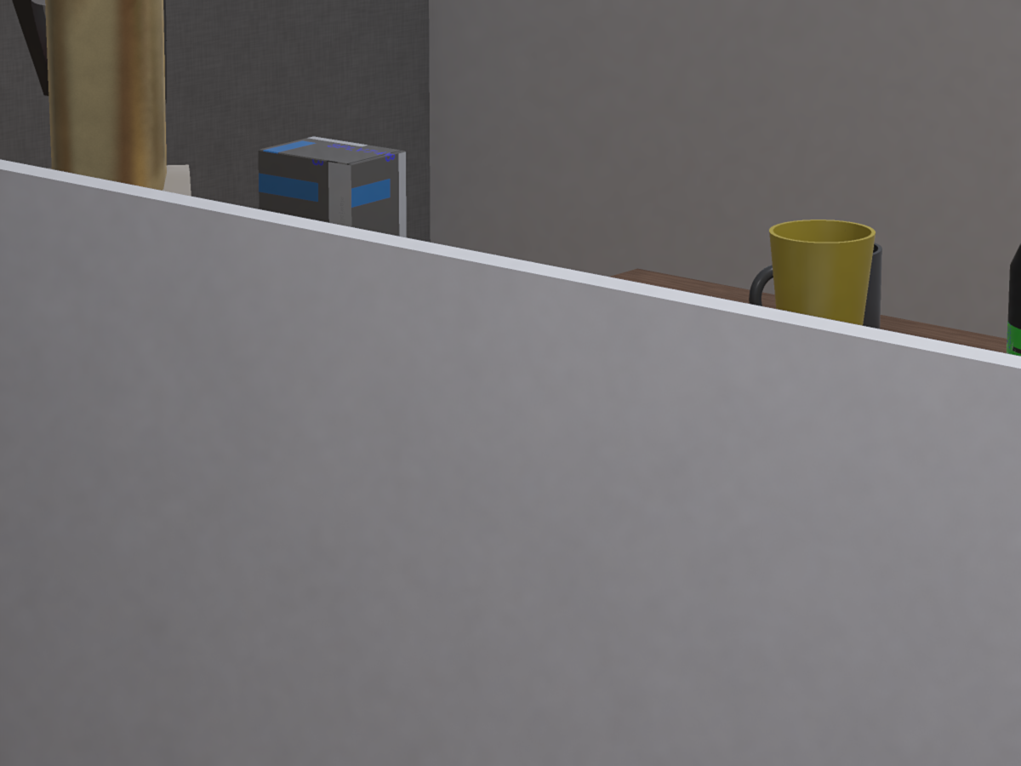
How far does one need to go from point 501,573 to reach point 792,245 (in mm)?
751

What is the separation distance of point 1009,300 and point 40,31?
961 millimetres

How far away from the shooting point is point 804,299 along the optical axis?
269.9cm

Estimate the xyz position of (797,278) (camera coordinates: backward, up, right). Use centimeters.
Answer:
(-269.6, 7.9, 21.8)

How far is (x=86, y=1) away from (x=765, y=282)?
704mm

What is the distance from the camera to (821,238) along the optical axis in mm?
2757

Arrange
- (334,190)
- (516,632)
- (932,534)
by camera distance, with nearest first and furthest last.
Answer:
(932,534)
(516,632)
(334,190)

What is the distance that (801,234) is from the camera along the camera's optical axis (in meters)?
2.754

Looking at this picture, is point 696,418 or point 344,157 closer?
point 696,418

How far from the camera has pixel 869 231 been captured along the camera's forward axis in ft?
8.936

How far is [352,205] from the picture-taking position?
8.656 ft

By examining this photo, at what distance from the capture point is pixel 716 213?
6250 mm

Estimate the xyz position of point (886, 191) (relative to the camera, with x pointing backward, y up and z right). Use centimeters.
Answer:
(-596.8, 32.0, 63.1)

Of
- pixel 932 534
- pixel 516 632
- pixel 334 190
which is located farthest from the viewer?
pixel 334 190

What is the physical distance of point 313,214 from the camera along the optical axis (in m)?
2.662

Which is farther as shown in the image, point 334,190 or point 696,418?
point 334,190

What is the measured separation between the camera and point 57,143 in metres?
2.385

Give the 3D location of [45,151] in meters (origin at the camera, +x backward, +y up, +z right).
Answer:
(-6.084, 0.396, -0.795)

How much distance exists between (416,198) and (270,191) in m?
4.063

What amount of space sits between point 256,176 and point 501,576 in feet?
14.719

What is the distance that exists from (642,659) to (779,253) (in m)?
0.806

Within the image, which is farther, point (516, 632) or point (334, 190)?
point (334, 190)

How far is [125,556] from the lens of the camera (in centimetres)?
220.7
